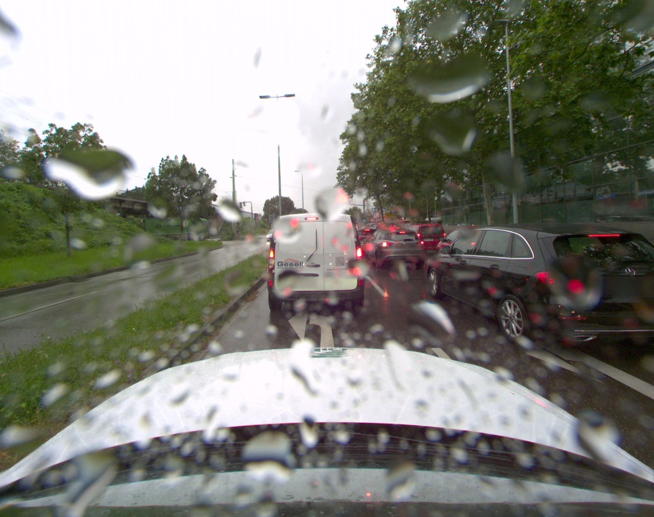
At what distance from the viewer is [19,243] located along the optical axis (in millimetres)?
18975

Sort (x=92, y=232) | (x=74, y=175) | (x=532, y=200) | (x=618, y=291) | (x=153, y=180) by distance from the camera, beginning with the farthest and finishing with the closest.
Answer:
(x=532, y=200) → (x=153, y=180) → (x=92, y=232) → (x=74, y=175) → (x=618, y=291)

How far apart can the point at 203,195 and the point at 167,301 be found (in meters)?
28.3

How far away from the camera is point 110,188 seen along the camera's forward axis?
1872 centimetres

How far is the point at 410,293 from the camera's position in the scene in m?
11.5

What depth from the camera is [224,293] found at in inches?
258

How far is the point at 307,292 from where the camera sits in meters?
5.60

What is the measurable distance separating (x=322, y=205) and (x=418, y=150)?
13.4 m

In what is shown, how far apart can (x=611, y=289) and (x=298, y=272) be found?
13.3ft

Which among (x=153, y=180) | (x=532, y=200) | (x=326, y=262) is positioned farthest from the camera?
(x=532, y=200)

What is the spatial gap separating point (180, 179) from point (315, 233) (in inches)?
1146

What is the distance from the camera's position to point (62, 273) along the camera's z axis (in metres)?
12.5

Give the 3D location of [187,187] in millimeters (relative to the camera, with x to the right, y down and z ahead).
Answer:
(-13181, -6616, 29702)

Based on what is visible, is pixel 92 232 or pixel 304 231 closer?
pixel 304 231

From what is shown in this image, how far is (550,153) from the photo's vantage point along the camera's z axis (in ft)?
50.5

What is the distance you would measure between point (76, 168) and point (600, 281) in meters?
20.8

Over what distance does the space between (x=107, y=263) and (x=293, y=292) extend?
13.9m

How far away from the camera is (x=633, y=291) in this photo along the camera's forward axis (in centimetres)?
370

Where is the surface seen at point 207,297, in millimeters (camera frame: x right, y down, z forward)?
(-2313, 733, 6294)

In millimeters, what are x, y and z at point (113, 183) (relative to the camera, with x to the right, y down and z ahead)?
(-12716, -4370, 18551)

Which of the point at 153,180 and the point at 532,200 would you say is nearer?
the point at 153,180

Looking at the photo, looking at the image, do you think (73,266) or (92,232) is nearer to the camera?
(73,266)

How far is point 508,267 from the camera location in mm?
4393
